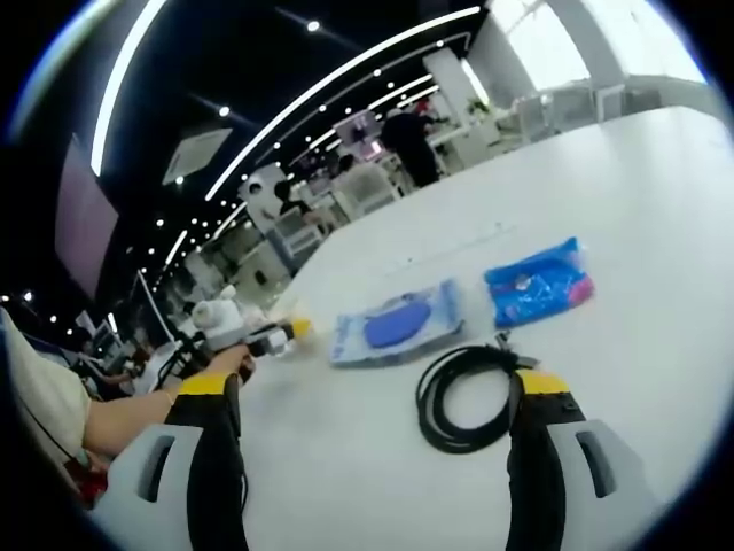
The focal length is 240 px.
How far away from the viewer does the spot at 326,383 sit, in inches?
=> 12.8
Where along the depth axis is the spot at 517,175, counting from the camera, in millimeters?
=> 568
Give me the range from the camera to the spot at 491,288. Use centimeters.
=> 25.9
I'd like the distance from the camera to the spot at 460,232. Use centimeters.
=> 48.5
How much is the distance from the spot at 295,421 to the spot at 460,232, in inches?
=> 18.2
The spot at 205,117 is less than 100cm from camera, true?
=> no
